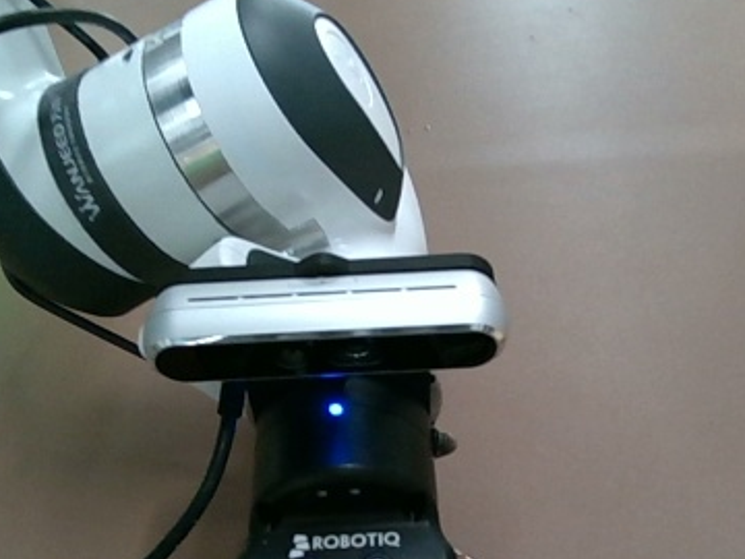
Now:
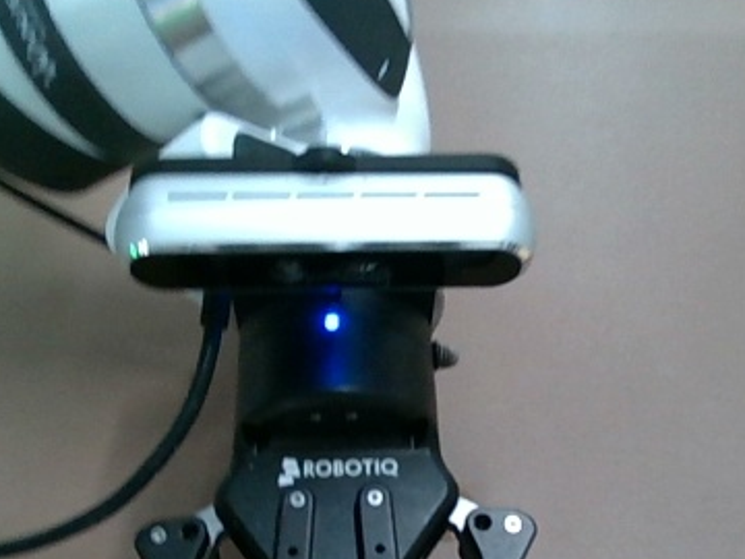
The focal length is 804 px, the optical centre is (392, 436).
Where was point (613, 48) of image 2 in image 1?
[606, 171]
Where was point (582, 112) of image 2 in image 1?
[580, 227]
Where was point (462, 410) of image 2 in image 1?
[478, 494]
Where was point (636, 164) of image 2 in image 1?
[632, 268]
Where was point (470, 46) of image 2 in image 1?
[476, 178]
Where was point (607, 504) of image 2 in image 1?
out of view
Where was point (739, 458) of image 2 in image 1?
out of view
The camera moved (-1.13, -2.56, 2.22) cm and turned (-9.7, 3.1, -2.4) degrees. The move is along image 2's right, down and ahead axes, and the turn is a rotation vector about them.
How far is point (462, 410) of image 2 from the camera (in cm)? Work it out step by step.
Same point in image 1: (478, 494)
Lens distortion: small
With the camera's turn undone = (478, 494) rotated by (9.7, -3.1, 2.4) degrees = (435, 360)
Parallax in y = 360 - 410 = -50 px
Pixels from centre = 360 - 436 = -76 px
Depth = (focal length * move down - pixels from centre * move ahead) / parallax = (804 * (-2.56) - (-76) * 2.22) / (-50) = (-2058.24 - (-168.72)) / (-50) = -1889.52 / (-50) = 37.8 cm
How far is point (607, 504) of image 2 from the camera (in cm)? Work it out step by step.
Same point in image 1: out of view, so can't triangulate
Depth: about 35.1 cm
